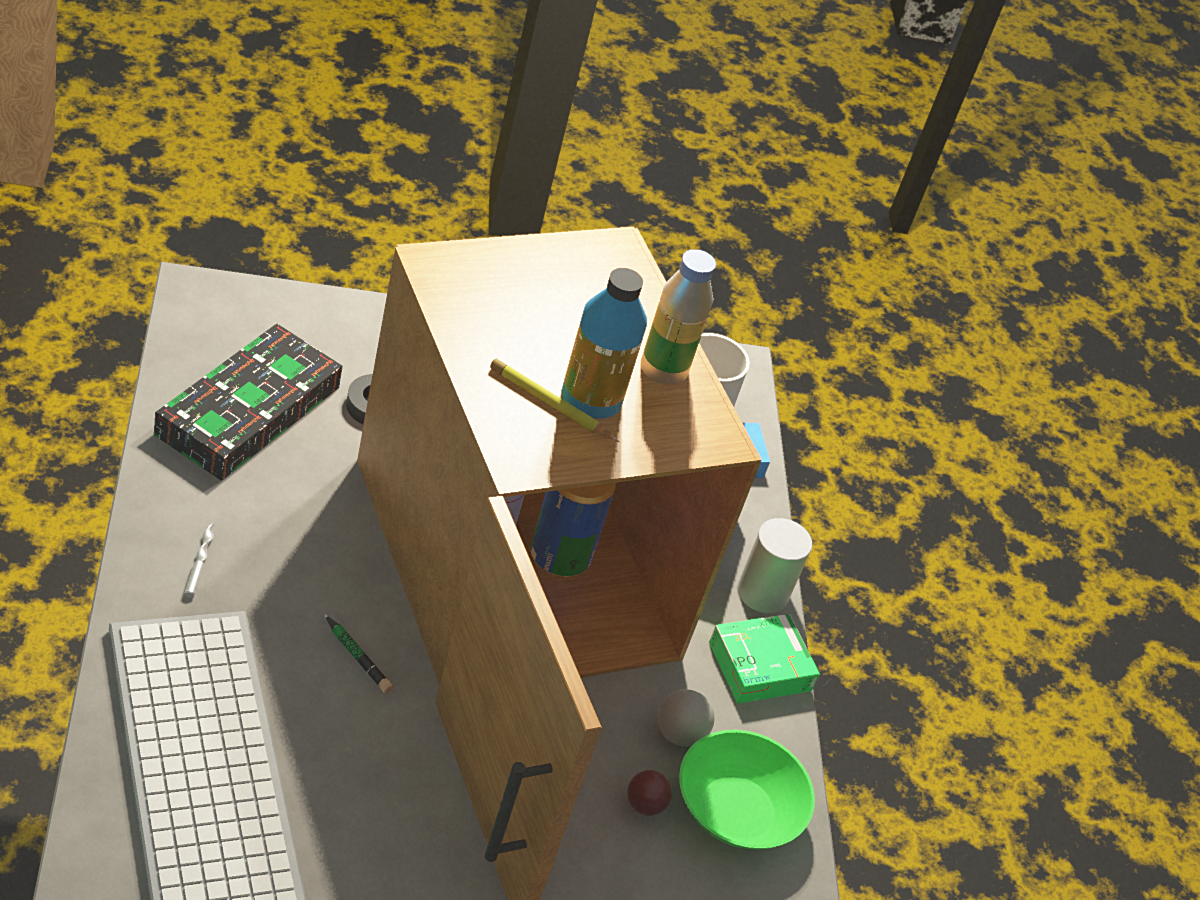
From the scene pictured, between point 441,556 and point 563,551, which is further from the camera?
point 563,551

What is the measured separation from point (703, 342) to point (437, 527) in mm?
491

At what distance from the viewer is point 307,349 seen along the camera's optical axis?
2127 mm

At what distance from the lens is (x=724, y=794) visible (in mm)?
1875

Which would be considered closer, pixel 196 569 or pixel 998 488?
pixel 196 569

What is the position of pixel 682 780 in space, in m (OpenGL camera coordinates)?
(0.078, -0.311, -1.834)

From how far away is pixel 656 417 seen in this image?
1.782 metres

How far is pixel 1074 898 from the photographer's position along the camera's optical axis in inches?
113.85

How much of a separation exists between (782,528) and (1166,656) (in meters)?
1.493

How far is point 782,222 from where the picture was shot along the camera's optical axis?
3877 mm

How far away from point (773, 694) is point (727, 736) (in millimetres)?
103

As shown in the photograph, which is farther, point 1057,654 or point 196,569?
point 1057,654

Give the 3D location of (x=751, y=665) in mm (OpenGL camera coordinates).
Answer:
(152, -216, -1960)

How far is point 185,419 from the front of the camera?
6.623ft

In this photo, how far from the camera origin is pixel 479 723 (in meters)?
1.762

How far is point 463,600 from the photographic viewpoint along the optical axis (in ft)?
5.784

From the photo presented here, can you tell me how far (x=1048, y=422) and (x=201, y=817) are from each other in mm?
2275
